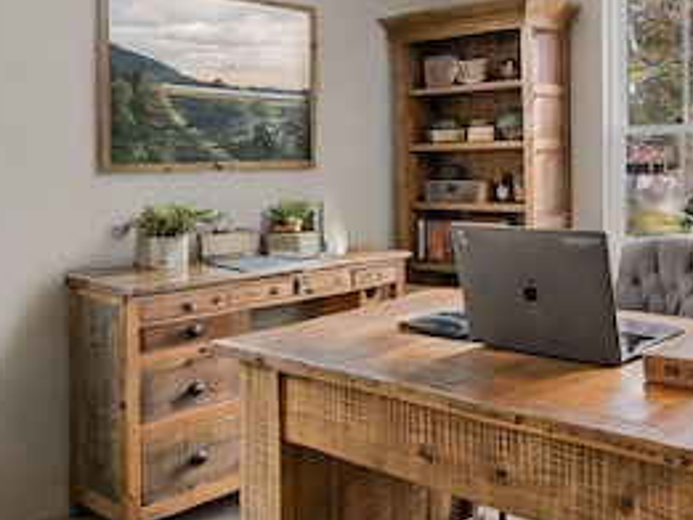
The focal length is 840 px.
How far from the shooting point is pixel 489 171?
4411 millimetres

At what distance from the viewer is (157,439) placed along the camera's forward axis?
10.2 feet

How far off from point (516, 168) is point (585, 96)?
0.52 meters

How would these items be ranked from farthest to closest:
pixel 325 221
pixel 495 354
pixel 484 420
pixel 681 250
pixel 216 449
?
pixel 325 221, pixel 216 449, pixel 681 250, pixel 495 354, pixel 484 420

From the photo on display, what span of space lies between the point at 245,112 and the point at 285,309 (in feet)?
3.01

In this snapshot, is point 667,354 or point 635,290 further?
point 635,290

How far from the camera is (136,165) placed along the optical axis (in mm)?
3506

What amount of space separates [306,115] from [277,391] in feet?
7.23

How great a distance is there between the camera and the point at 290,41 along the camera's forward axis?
4007 mm

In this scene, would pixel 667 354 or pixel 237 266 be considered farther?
pixel 237 266

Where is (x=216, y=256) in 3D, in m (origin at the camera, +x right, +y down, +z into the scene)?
(-0.54, -0.03, 3.67)

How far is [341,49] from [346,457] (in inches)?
107

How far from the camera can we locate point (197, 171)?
3717 mm

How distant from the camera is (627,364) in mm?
1888

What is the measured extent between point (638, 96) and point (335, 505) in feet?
8.48

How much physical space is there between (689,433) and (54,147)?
8.56 ft

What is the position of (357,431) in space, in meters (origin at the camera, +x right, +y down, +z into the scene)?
(0.03, 0.39, 2.00)

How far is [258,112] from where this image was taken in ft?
12.8

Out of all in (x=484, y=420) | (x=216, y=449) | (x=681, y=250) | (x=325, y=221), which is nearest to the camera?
(x=484, y=420)

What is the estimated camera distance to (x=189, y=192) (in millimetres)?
3706

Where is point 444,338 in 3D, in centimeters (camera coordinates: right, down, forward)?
(26, 20, 219)

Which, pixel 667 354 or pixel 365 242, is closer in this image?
pixel 667 354

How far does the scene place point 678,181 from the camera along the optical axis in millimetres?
3775
